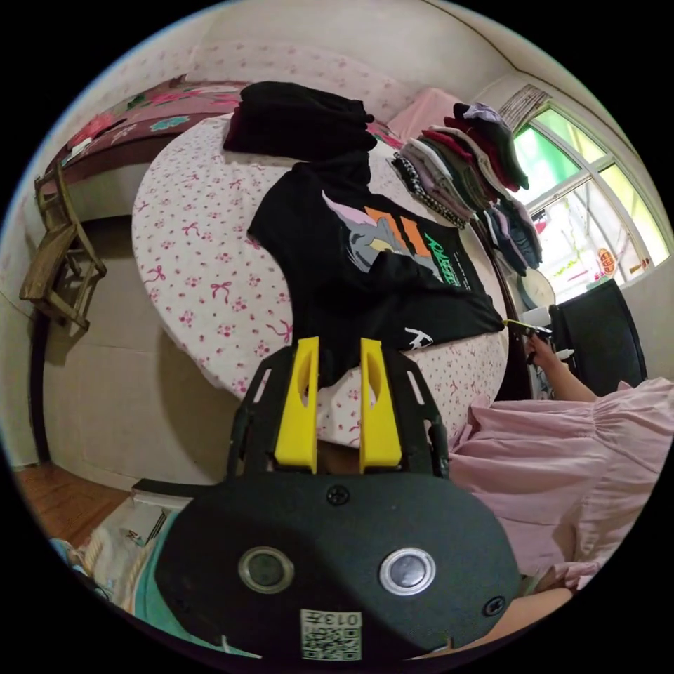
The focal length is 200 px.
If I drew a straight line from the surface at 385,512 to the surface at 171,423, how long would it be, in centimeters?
Approximately 106.7 cm.

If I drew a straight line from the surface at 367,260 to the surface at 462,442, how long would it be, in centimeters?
Approximately 38.1 cm.

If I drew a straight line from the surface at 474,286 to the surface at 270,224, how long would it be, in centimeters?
Approximately 60.7 cm.

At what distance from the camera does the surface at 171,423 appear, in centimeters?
Approximately 67.1 cm.

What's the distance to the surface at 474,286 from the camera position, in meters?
Approximately 0.535 m.

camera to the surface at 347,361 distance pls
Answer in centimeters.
Approximately 24.7 cm.

